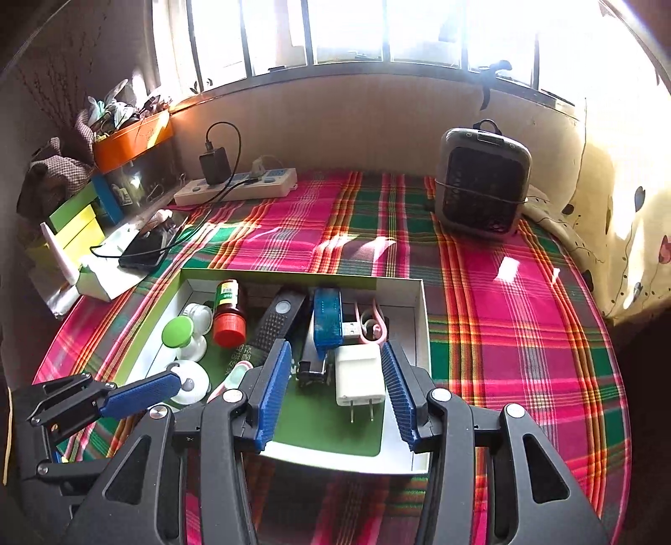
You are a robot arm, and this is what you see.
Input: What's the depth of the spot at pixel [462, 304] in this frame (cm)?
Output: Approx. 22.6 centimeters.
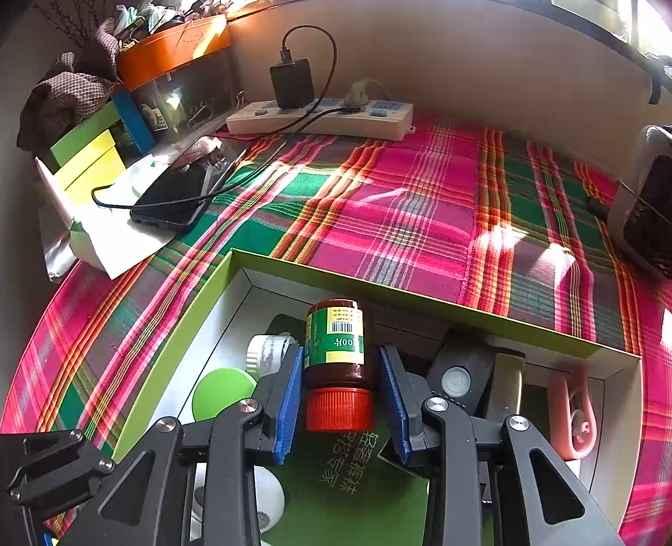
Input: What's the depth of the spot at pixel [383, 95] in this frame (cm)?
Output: Approx. 33.3 centimeters.
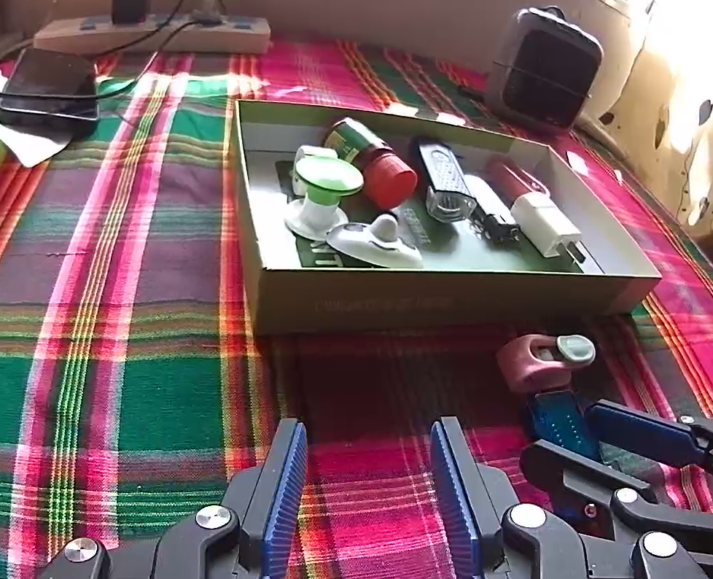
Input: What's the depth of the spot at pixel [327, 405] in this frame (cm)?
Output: Approx. 16.2 centimeters.
